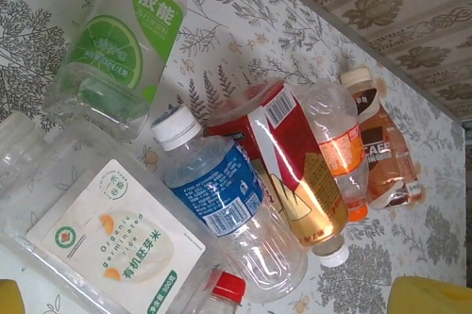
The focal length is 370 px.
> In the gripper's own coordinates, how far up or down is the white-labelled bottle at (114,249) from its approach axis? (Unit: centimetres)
6.4 down
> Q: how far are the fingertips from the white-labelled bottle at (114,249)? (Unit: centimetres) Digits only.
12.5
